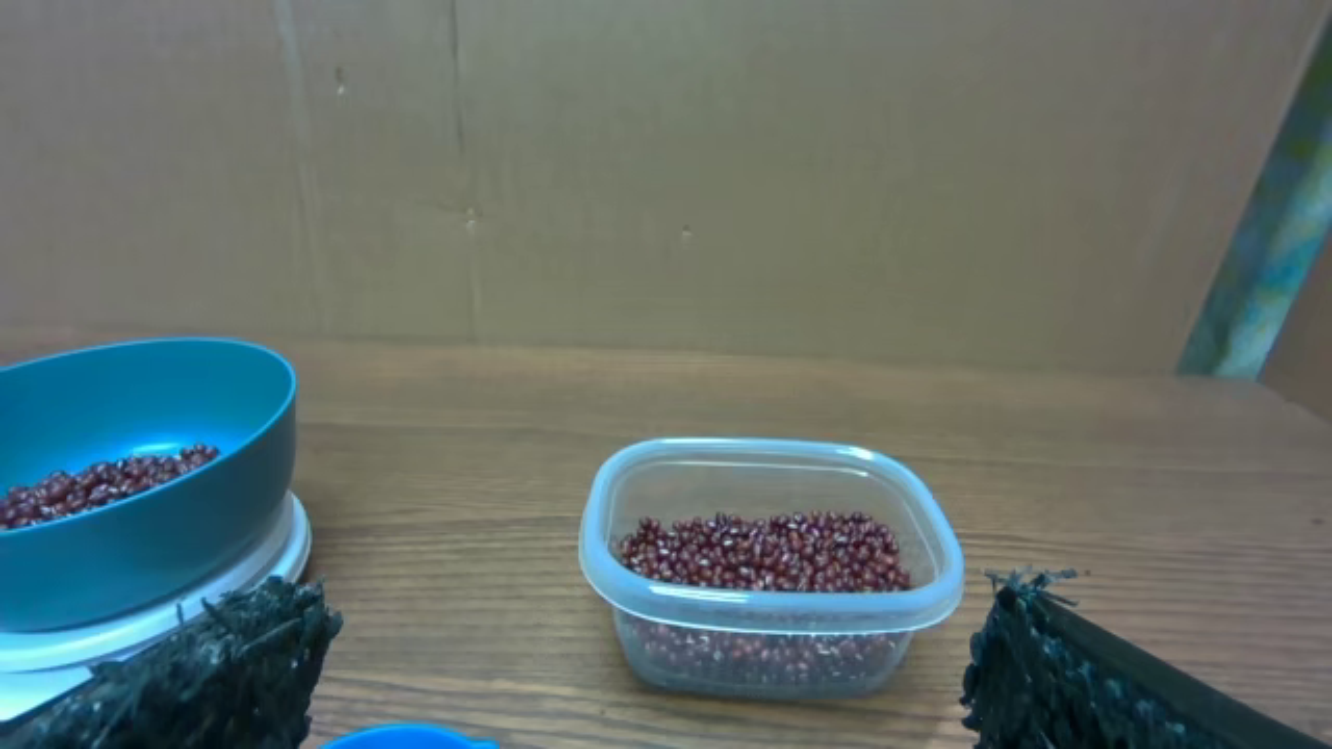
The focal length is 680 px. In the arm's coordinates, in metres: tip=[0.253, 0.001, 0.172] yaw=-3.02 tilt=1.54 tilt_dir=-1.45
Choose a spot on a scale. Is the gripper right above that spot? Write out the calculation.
Scale: pixel (48, 658)
Where the gripper would land: below the picture
Gap right in the picture ≈ -0.232 m
Gap up in the picture ≈ 0.111 m
Picture right, in the arm's axes = (cos(yaw), sin(yaw)) = (cos(-3.02), sin(-3.02)) = (-0.993, -0.121)
Picture up, in the arm's axes = (-sin(yaw), cos(yaw)) = (0.121, -0.993)
Move = gap right × picture right + gap up × picture up = -0.232 × (-0.993, -0.121) + 0.111 × (0.121, -0.993) = (0.244, -0.082) m
Goal = tip + move = (0.253, 0.001) + (0.244, -0.082) = (0.497, -0.081) m
Length of the move = √(0.244² + (-0.082)²) = 0.257 m
Lined up (within 0.02 m)? 0.257 ≥ 0.02, so no
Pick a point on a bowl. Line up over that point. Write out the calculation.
Bowl: pixel (714, 641)
Where the gripper would land: below the picture
Gap right in the picture ≈ 0.025 m
Gap up in the picture ≈ 0.120 m
Picture right, in the arm's axes = (cos(yaw), sin(yaw)) = (cos(-3.02), sin(-3.02)) = (-0.993, -0.121)
Picture up, in the arm's axes = (-sin(yaw), cos(yaw)) = (0.121, -0.993)
Move = gap right × picture right + gap up × picture up = 0.025 × (-0.993, -0.121) + 0.120 × (0.121, -0.993) = (-0.010, -0.122) m
Goal = tip + move = (0.253, 0.001) + (-0.010, -0.122) = (0.243, -0.121) m
Length of the move = √((-0.010)² + (-0.122)²) = 0.122 m
Lined up to begin with (within 0.02 m)? 0.122 ≥ 0.02, so no
